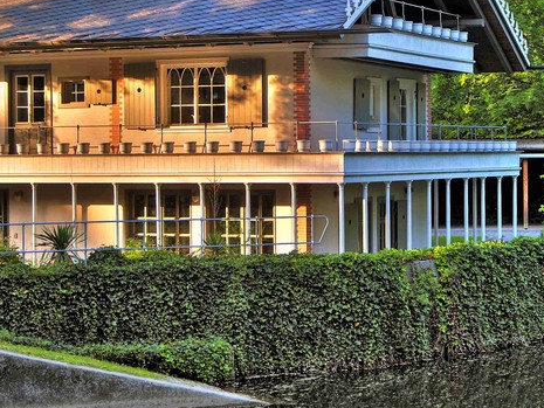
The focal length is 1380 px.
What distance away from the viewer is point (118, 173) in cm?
2784

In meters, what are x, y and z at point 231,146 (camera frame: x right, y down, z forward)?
(-0.84, -1.18, 28.50)

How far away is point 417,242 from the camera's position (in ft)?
114

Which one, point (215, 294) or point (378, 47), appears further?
point (378, 47)

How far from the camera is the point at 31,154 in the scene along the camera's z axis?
93.5 ft

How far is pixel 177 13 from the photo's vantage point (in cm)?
2865

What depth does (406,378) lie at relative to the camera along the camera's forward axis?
23658 mm

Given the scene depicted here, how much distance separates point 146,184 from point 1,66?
4.76m

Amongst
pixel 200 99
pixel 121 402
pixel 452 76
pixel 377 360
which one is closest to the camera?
pixel 121 402

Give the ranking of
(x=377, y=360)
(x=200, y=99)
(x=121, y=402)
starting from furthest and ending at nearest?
(x=200, y=99) → (x=377, y=360) → (x=121, y=402)

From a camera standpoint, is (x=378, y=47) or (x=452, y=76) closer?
(x=378, y=47)

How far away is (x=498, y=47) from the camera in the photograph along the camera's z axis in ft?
116

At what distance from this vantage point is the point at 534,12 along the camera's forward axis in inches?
1781

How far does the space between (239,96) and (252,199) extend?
2233 mm

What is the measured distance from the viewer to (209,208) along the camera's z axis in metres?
29.2

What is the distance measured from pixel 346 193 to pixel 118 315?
30.5 ft

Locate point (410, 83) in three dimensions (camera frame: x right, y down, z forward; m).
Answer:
(3.49, -3.05, 34.66)

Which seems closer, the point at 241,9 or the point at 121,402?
the point at 121,402

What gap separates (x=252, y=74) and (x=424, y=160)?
13.7 ft

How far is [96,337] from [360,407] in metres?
4.44

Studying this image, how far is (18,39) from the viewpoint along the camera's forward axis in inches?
1145

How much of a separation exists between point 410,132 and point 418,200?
186cm

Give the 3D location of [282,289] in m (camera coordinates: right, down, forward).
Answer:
(0.18, 1.46, 23.63)
